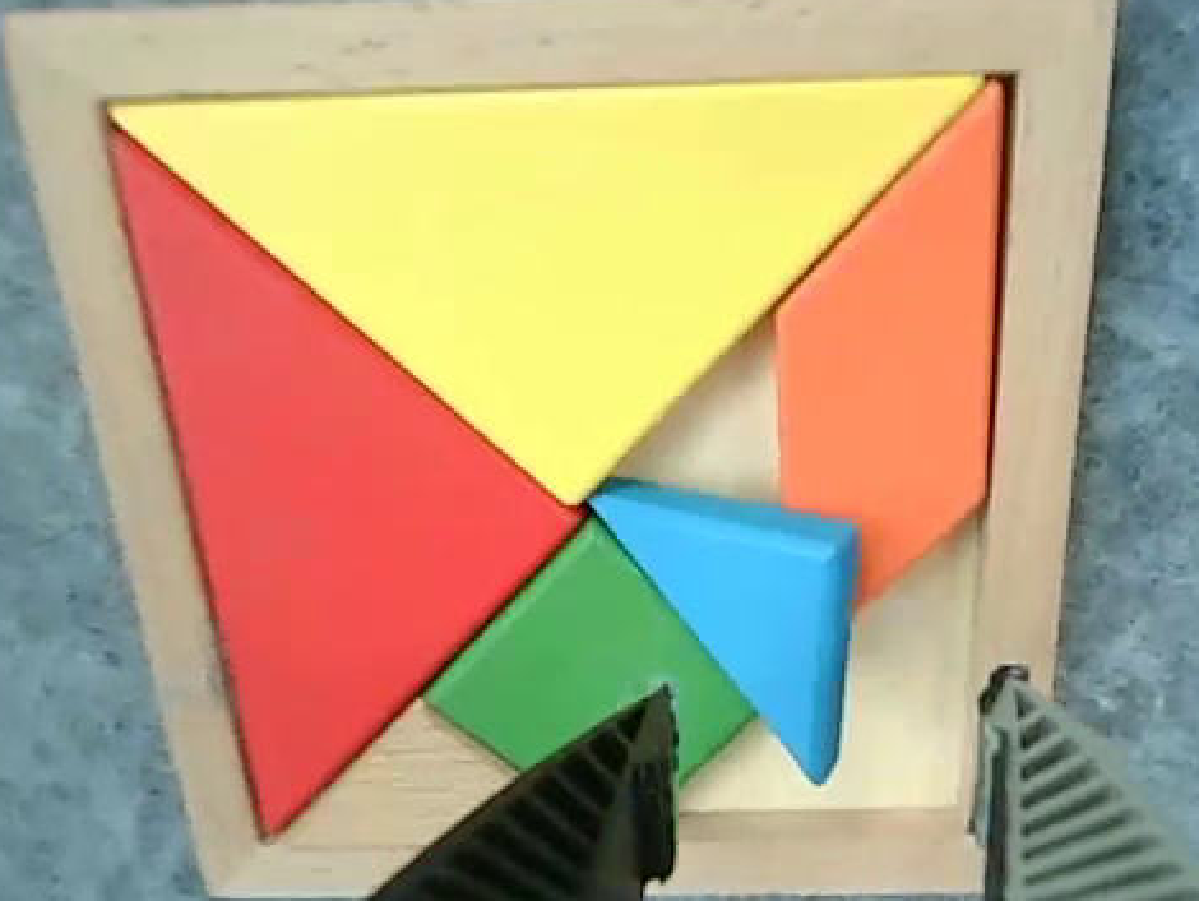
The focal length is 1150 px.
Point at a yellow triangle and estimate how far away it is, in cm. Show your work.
Position in the image: (554, 253)
Endpoints: (546, 89), (559, 497)
Span in pixels = sqrt((559 - 546)^2 + (497 - 89)^2) = 408 px
Actual span: about 4.7 cm
Distance from the camera = focal length * actual span / span in pixels = 1150 * 4.7 / 408 = 13.2 cm
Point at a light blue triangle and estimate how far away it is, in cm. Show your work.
Position in the image: (758, 578)
Endpoints: (703, 642), (850, 524)
Span in pixels = sqrt((850 - 703)^2 + (642 - 524)^2) = 189 px
Actual span: about 2.5 cm
Distance from the camera = focal length * actual span / span in pixels = 1150 * 2.5 / 189 = 15.2 cm
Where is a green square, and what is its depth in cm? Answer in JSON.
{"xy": [590, 636], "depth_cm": 15.3}
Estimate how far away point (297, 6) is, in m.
0.124
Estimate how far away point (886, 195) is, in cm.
12.9
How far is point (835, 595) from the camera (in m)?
0.140
